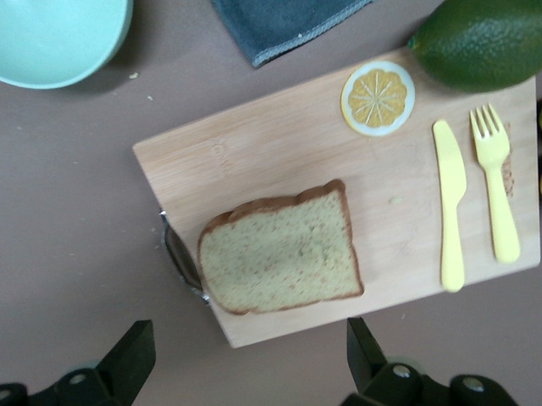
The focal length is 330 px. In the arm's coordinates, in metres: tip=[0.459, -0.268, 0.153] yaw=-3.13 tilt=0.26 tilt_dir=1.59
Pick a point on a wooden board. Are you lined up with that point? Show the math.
Wooden board: at (284, 143)
Where the gripper would land: (258, 218)
Gap right in the image ≈ 0.024 m
Gap up in the image ≈ 0.063 m
Image right, in the arm's axes = (cos(yaw), sin(yaw)) = (cos(-3.13), sin(-3.13)) = (-1.000, -0.012)
Image up, in the arm's axes = (-sin(yaw), cos(yaw)) = (0.012, -1.000)
Move = gap right × image right + gap up × image up = 0.024 × (-1.000, -0.012) + 0.063 × (0.012, -1.000) = (-0.023, -0.063) m
Target = tip + move = (0.459, -0.268) + (-0.023, -0.063) = (0.436, -0.331) m
Distance to move = √((-0.023)² + (-0.063)²) = 0.067 m
Lined up (within 0.02 m)? 0.067 ≥ 0.02, so no
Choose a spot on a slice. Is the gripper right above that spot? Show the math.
Slice: at (275, 254)
Where the gripper would land: (258, 218)
Gap right in the image ≈ 0.015 m
Gap up in the image ≈ -0.035 m
Image right, in the arm's axes = (cos(yaw), sin(yaw)) = (cos(-3.13), sin(-3.13)) = (-1.000, -0.012)
Image up, in the arm's axes = (-sin(yaw), cos(yaw)) = (0.012, -1.000)
Move = gap right × image right + gap up × image up = 0.015 × (-1.000, -0.012) + (-0.035) × (0.012, -1.000) = (-0.015, 0.035) m
Target = tip + move = (0.459, -0.268) + (-0.015, 0.035) = (0.444, -0.233) m
Distance to move = √((-0.015)² + 0.035²) = 0.038 m
Lined up (within 0.02 m)? 0.038 ≥ 0.02, so no
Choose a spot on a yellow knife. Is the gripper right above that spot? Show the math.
Yellow knife: at (449, 152)
Where the gripper would land: (258, 218)
Gap right in the image ≈ 0.165 m
Gap up in the image ≈ 0.054 m
Image right, in the arm's axes = (cos(yaw), sin(yaw)) = (cos(-3.13), sin(-3.13)) = (-1.000, -0.012)
Image up, in the arm's axes = (-sin(yaw), cos(yaw)) = (0.012, -1.000)
Move = gap right × image right + gap up × image up = 0.165 × (-1.000, -0.012) + 0.054 × (0.012, -1.000) = (-0.164, -0.056) m
Target = tip + move = (0.459, -0.268) + (-0.164, -0.056) = (0.295, -0.324) m
Distance to move = √((-0.164)² + (-0.056)²) = 0.173 m
Lined up (within 0.02 m)? 0.173 ≥ 0.02, so no
